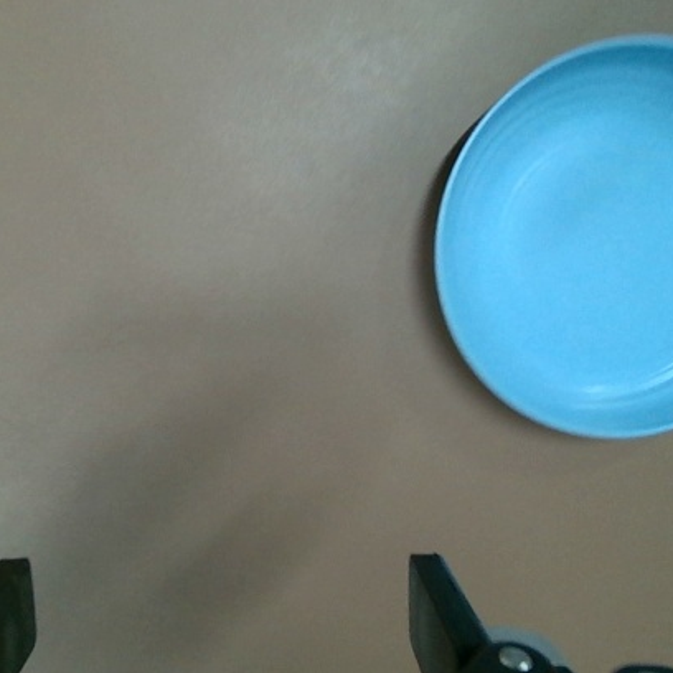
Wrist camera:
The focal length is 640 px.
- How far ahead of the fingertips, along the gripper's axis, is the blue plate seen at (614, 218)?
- About 18.1 cm
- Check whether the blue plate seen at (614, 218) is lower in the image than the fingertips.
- No
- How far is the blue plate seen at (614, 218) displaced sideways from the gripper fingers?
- 19.7 cm to the right
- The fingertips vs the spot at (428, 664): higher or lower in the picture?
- Higher
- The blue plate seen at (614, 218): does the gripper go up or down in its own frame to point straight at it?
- Up
